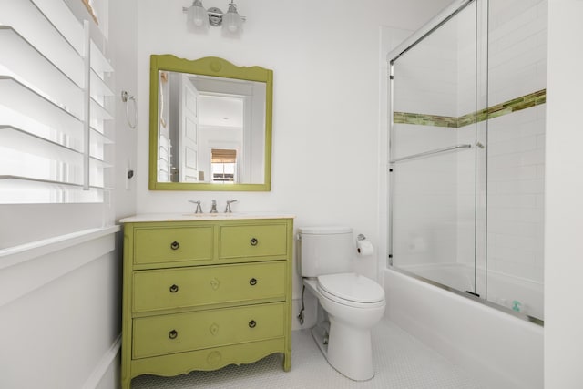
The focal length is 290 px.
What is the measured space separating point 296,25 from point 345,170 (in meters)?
1.17

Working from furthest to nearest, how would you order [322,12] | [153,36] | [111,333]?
1. [322,12]
2. [153,36]
3. [111,333]

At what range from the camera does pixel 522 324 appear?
55.9 inches

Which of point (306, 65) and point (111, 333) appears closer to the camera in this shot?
point (111, 333)

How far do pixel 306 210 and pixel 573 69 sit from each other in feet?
5.52

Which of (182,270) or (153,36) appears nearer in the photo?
(182,270)

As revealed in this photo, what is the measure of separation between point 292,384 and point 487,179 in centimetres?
188

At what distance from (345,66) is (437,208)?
53.5 inches

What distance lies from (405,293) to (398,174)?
941mm

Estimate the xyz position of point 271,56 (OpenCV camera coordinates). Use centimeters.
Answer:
(-15, -103, 219)

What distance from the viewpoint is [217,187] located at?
80.8 inches

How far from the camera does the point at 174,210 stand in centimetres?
199

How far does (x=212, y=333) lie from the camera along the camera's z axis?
1.59 meters

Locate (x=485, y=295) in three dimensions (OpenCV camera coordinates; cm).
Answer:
(114, 60, 174)

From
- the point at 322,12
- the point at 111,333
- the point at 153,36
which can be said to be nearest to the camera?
the point at 111,333

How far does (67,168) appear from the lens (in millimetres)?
1170

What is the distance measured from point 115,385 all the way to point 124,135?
131cm

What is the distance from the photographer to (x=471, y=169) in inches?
86.0

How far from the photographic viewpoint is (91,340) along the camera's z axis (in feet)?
4.11

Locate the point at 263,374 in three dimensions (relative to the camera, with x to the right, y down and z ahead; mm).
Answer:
(-160, 1037, 1695)

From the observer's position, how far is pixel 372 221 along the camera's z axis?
8.03 ft

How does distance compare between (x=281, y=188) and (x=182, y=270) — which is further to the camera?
(x=281, y=188)

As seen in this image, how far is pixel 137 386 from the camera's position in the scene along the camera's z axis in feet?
5.19
